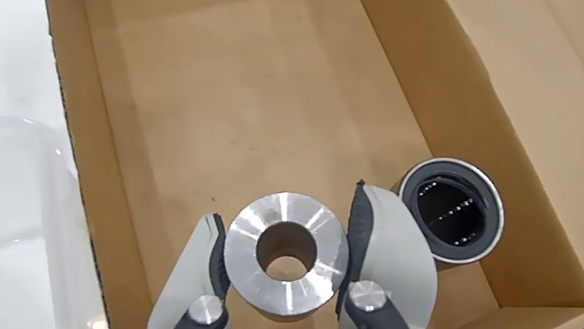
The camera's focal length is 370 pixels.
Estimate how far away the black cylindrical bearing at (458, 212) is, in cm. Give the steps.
Real span ≈ 5.1 cm
Opposite edges: (427, 160), (484, 255)
Span in the image = √((484 - 427)² + (255 - 160)²) = 111 px
Distance = focal length × real span / span in the image = 370 × 5.1 / 111 = 17.0 cm
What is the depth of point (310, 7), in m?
0.27
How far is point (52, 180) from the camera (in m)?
0.12
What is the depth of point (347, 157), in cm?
24.4
